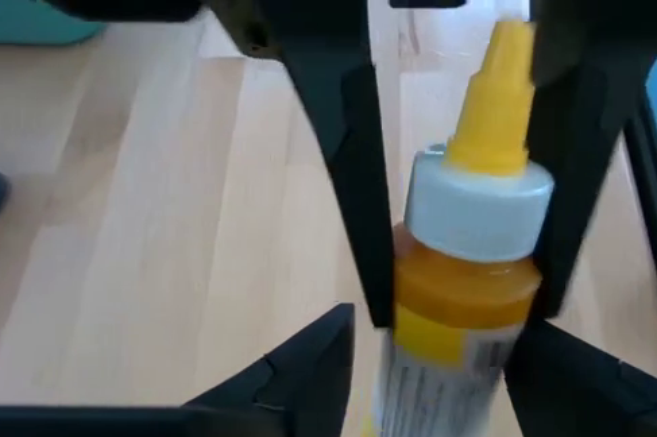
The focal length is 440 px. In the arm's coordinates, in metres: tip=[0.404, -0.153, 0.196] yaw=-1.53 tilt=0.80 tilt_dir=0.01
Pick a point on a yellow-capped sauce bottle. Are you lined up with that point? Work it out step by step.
Yellow-capped sauce bottle: pixel (470, 271)
Going straight down, the gripper lands at: (426, 323)
Offset right in the image ≈ 0.006 m
Offset up in the image ≈ 0.003 m
Image right, in the arm's axes = (cos(yaw), sin(yaw)) = (cos(-1.53), sin(-1.53)) = (0.041, -0.999)
Image up, in the arm's axes = (-sin(yaw), cos(yaw)) = (0.999, 0.041)
Move = offset right * image right + offset up * image up = 0.006 * (0.041, -0.999) + 0.003 * (0.999, 0.041) = (0.003, -0.006) m
Target = tip + move = (0.404, -0.153) + (0.003, -0.006) = (0.407, -0.159) m
Distance to move = sqrt(0.003^2 + (-0.006)^2) = 0.007 m
Lined up (within 0.02 m)? 0.007 < 0.02, so yes
